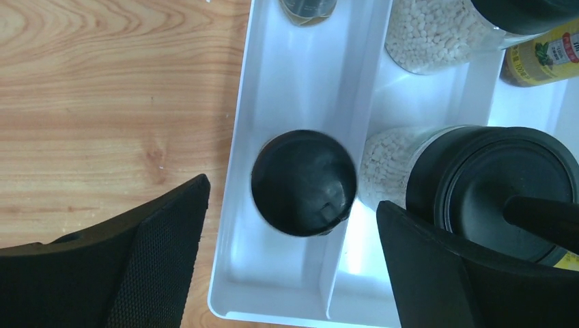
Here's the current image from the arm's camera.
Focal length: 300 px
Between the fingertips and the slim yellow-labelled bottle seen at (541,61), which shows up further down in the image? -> The fingertips are further down in the image.
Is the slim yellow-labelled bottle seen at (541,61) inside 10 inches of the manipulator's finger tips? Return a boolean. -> True
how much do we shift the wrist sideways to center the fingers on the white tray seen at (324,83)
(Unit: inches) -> I'd say 0.8 inches right.
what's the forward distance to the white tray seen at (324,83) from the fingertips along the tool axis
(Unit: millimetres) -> Approximately 99 millimetres.
